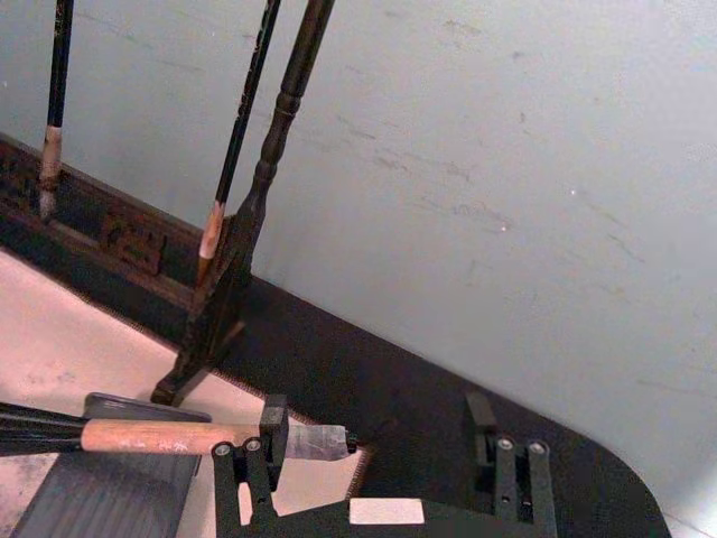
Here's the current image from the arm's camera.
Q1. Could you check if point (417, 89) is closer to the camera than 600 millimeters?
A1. Yep

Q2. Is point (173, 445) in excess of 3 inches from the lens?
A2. Yep

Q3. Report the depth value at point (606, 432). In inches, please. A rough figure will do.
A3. 17 inches

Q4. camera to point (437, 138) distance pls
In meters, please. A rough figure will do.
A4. 0.38 meters

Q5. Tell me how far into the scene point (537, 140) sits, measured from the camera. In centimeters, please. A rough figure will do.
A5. 36 centimeters

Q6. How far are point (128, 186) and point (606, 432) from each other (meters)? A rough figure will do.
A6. 0.56 meters

